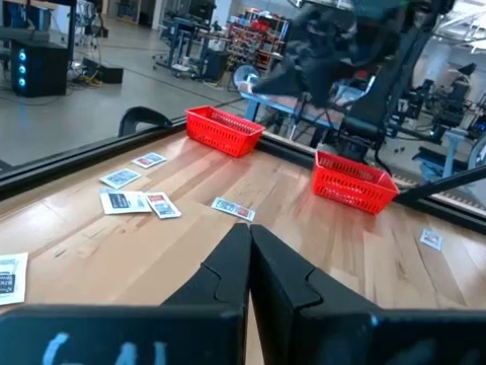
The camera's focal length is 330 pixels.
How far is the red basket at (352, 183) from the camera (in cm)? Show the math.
Real size: about 14.2 cm
Edge pixels: (314, 171), (393, 197)
Size in the image = sqrt((393 - 314)^2 + (197 - 171)^2) = 83 px
Distance = focal length * real size / size in the image = 330 * 14.2 / 83 = 56.5 cm
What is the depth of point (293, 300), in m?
0.062
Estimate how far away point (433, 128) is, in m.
3.012
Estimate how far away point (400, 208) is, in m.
0.644
